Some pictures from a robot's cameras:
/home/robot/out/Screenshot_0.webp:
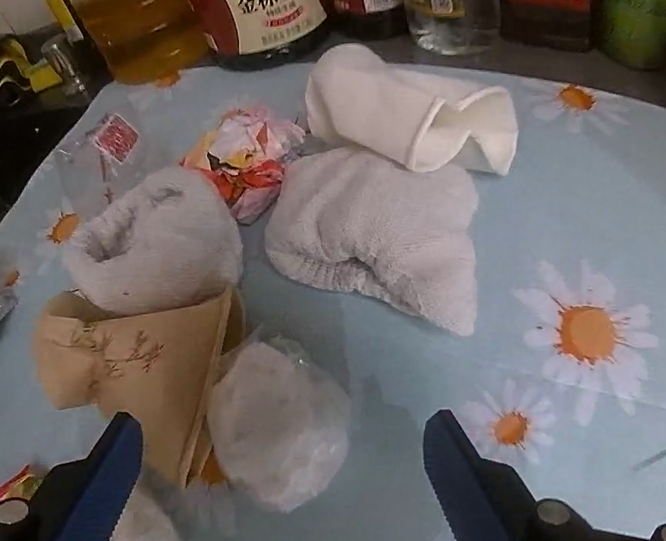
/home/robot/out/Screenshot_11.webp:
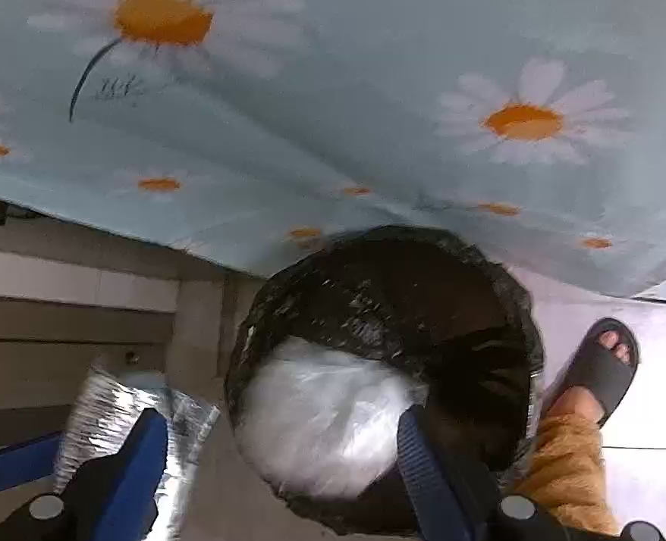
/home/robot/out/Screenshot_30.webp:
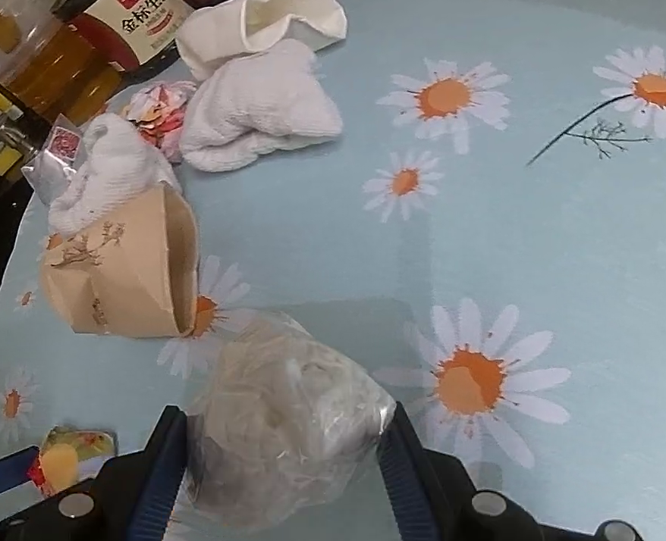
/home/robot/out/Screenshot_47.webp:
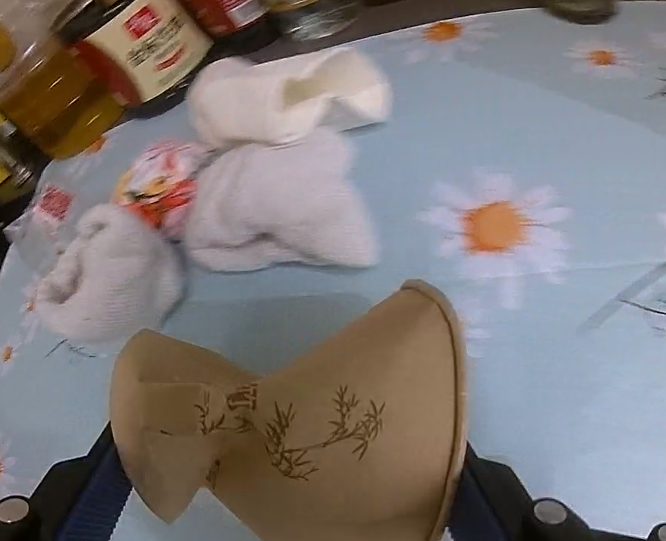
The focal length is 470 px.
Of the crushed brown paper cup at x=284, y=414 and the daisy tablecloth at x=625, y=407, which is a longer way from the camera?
the daisy tablecloth
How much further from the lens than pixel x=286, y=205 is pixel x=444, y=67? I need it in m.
around 0.066 m
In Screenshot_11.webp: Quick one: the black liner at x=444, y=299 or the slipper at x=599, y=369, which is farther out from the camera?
the slipper
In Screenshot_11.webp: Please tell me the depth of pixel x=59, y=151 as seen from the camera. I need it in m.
around 0.168 m
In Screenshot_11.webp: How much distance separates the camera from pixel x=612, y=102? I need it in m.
around 0.098 m
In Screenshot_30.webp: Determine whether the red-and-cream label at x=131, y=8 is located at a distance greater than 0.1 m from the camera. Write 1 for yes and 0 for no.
1
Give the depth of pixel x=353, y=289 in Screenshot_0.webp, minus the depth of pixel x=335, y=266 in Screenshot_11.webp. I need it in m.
-0.196 m
